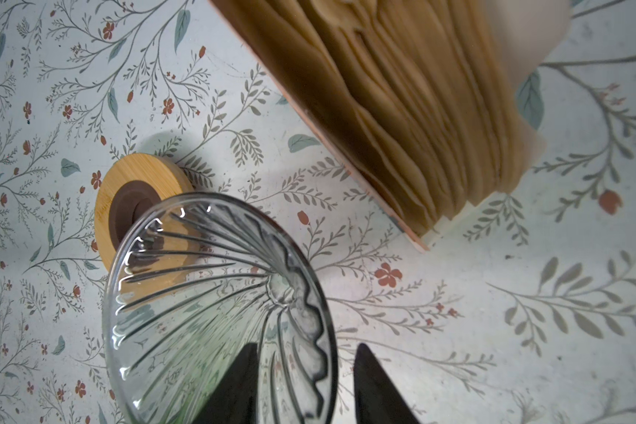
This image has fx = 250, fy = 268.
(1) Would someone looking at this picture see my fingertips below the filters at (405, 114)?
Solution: yes
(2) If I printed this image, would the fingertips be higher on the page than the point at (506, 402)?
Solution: yes
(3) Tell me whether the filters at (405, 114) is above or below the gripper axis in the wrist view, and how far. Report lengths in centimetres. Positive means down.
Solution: -7.9
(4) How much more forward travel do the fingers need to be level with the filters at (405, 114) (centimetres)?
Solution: 1.9
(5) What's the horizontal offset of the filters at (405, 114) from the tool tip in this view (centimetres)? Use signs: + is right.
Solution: 3.2
